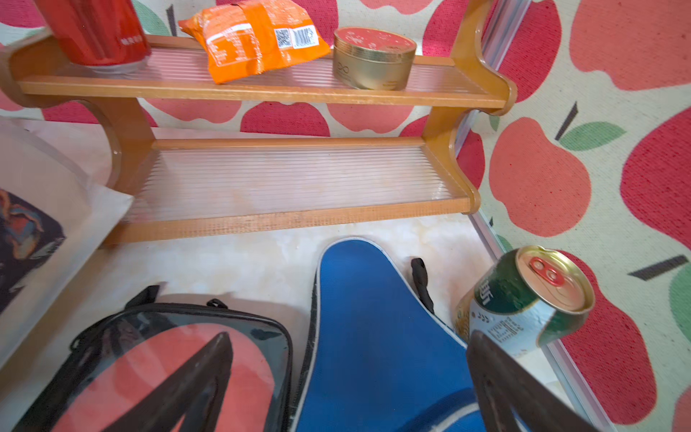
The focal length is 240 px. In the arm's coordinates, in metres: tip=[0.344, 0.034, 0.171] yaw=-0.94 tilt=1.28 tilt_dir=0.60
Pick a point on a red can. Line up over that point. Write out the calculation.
Red can: pixel (94, 29)
Where the gripper would land: (328, 413)
Error right in the image ≈ -0.229 m
Error up in the image ≈ 0.216 m
Image right, in the arm's axes = (cos(yaw), sin(yaw)) = (cos(-0.94), sin(-0.94)) = (0.590, -0.808)
Image up, in the arm's axes = (-sin(yaw), cos(yaw)) = (0.808, 0.590)
Move = error right × image right + error up × image up = -0.229 × (0.590, -0.808) + 0.216 × (0.808, 0.590) = (0.039, 0.312) m
Target = tip + move = (0.344, 0.034) + (0.039, 0.312) = (0.383, 0.346) m
Length of the move = √(0.039² + 0.312²) = 0.314 m
Lined up before the move (within 0.02 m)? 0.314 ≥ 0.02, so no
